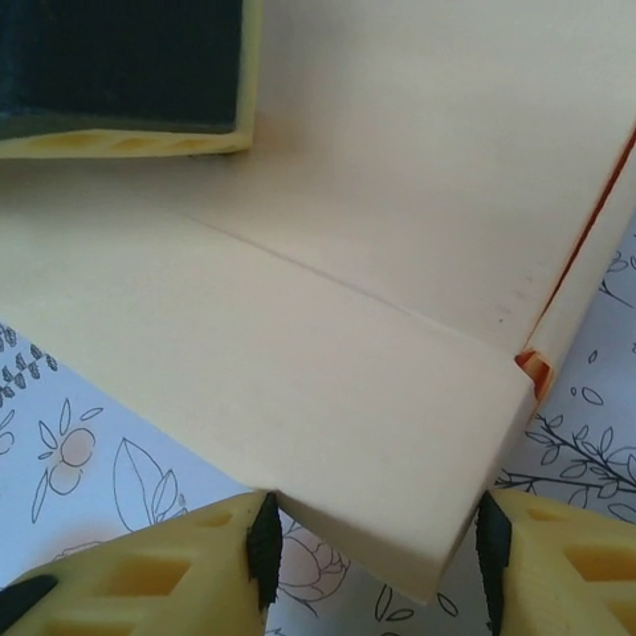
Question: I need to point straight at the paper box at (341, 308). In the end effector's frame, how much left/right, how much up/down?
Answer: 0.7 cm left / 3.3 cm up

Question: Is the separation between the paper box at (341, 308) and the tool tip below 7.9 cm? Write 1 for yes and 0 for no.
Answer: 1

